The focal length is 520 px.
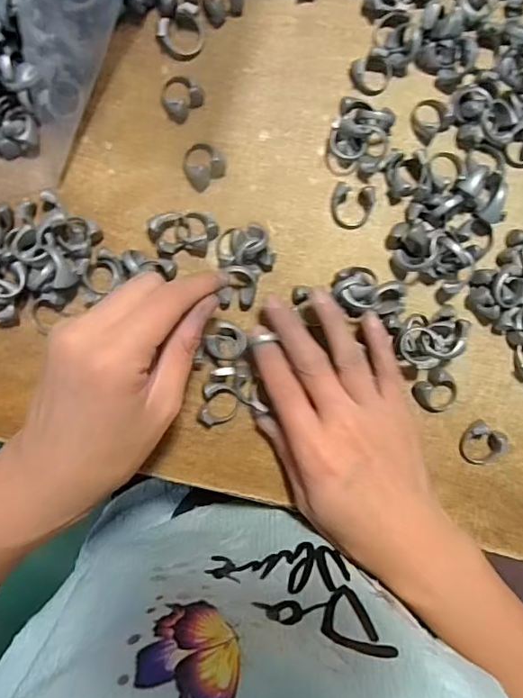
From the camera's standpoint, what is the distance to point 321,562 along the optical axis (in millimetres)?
271

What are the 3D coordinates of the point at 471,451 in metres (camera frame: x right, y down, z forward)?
(0.130, 0.063, 0.318)

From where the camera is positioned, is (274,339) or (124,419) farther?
(274,339)

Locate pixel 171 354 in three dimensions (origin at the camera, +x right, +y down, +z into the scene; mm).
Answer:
(-41, 2, 240)

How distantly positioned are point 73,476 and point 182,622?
75 mm

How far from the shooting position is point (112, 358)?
208 millimetres

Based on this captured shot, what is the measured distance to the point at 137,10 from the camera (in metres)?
0.292

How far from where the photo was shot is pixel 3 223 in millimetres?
296

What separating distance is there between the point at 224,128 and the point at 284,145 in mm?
36

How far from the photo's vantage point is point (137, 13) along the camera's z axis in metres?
0.293

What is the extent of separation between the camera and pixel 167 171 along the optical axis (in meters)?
0.303

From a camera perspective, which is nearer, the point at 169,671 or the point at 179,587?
the point at 169,671

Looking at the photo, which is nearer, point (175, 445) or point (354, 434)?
point (354, 434)

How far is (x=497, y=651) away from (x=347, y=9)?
1.207 ft

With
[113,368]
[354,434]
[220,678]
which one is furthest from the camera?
[354,434]

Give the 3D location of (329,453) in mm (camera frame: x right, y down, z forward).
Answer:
(35, 53, 267)

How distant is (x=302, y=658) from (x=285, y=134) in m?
0.264

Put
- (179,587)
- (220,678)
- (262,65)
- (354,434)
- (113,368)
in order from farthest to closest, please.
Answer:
(262,65) > (354,434) > (179,587) > (113,368) > (220,678)

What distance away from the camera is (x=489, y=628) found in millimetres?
276

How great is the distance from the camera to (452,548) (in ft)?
0.910

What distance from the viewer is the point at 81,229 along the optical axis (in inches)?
11.55

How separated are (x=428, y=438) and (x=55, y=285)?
0.761 feet

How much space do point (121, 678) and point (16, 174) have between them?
0.849ft
